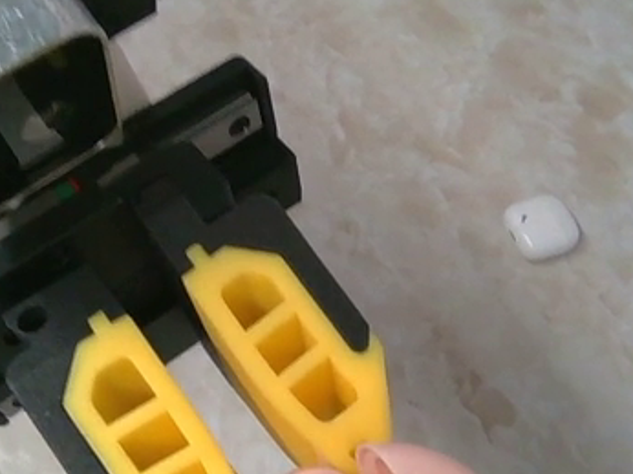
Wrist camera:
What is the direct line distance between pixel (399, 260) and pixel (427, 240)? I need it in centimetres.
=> around 2.6 centimetres
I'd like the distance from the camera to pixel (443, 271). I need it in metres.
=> around 0.490 metres
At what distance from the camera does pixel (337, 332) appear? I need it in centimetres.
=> around 14.2 centimetres
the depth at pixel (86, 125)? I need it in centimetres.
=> around 12.0 centimetres
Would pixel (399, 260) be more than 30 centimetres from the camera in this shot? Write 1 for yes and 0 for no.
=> 1
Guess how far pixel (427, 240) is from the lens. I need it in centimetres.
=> around 50.0 centimetres
